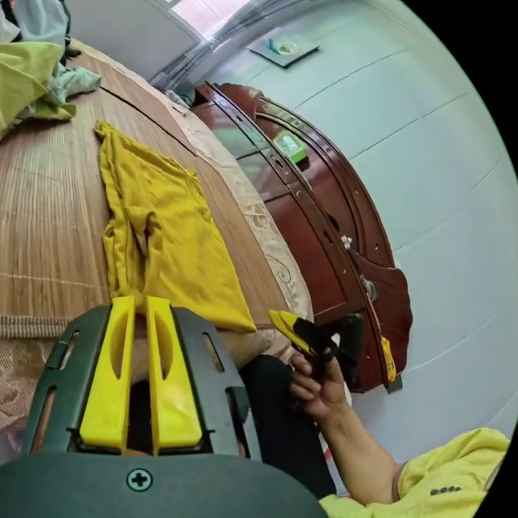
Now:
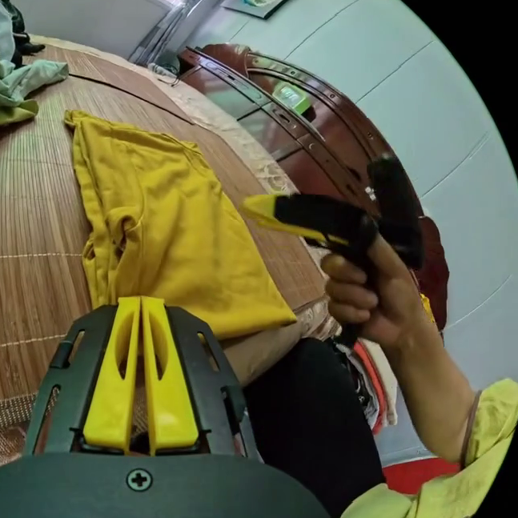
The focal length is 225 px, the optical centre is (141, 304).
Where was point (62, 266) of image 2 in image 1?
[87, 238]
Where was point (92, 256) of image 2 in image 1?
[112, 235]
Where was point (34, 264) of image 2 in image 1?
[67, 232]
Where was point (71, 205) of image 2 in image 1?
[96, 197]
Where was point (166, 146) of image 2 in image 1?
[171, 169]
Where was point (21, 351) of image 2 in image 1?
[52, 287]
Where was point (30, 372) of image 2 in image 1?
[56, 303]
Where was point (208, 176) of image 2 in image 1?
[201, 203]
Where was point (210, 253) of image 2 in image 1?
[197, 262]
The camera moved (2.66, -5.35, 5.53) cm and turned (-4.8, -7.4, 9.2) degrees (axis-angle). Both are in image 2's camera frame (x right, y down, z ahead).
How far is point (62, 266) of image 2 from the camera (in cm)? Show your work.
In image 1: (87, 238)
Lens distortion: small
Corrected for the turn = (87, 238) rotated by (4.8, 7.4, -9.2) degrees = (105, 226)
Disparity in x = 105 - 62 = 43 px
Pixels from centre = 105 - 141 = -36 px
Depth = (focal length * move right - pixels from centre * move ahead) / disparity = (225 * 2.66 - (-36) * 5.53) / 43 = (598.5 - (-199.08)) / 43 = 797.58 / 43 = 18.5 cm
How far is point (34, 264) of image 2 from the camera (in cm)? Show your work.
In image 1: (67, 232)
Lens distortion: too large to triangulate
Depth by eye ~ 17.6 cm
